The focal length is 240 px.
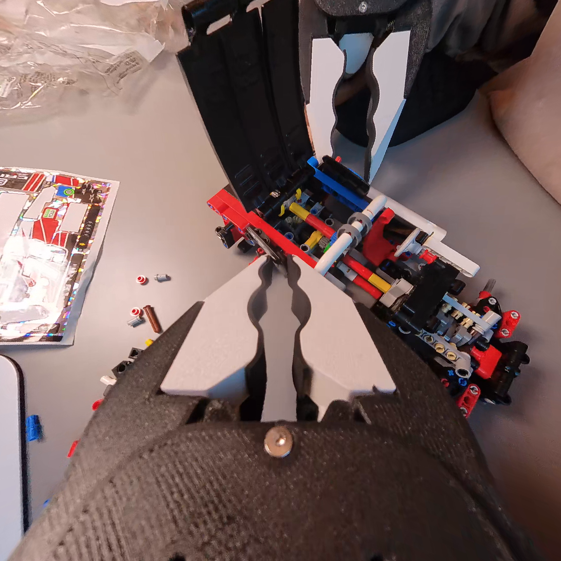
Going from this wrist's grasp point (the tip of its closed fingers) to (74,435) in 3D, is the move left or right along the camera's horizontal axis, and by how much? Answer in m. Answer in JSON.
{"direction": "left", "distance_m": 0.141}

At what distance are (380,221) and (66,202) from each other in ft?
0.907

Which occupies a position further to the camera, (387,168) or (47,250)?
(387,168)

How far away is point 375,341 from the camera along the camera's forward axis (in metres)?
0.079

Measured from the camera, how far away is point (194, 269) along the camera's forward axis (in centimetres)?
20.8

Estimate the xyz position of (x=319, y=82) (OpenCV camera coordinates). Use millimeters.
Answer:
(30, -155, 184)

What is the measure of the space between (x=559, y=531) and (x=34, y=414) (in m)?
0.350

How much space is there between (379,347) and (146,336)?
0.584 ft

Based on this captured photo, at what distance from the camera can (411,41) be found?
170 millimetres

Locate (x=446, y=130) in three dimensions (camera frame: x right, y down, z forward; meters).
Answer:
(0.193, -0.174, 0.273)

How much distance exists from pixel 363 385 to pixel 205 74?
135 mm

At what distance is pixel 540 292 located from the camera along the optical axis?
20.3cm

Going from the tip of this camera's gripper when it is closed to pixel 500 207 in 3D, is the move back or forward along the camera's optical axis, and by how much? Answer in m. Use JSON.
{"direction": "forward", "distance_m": 0.082}

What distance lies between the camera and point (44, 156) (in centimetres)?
25.1

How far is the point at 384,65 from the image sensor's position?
176 mm

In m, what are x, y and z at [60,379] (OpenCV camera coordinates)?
(-0.163, 0.073, 0.174)

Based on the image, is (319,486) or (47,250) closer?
(319,486)

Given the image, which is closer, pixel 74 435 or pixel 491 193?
pixel 74 435

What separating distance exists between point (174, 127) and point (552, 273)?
15.96 inches

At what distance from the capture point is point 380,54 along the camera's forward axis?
17.4 cm

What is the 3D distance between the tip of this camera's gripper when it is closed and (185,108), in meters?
0.257

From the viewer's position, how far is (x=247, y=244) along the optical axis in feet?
0.692

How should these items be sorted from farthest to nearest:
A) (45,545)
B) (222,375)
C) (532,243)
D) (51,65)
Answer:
(51,65), (532,243), (222,375), (45,545)

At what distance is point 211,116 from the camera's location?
0.114 m

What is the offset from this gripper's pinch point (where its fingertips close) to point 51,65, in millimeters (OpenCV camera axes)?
(-259, -229, 114)

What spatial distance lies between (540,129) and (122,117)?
0.451 meters

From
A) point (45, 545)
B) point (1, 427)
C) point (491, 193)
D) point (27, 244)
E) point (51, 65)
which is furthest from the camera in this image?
point (51, 65)
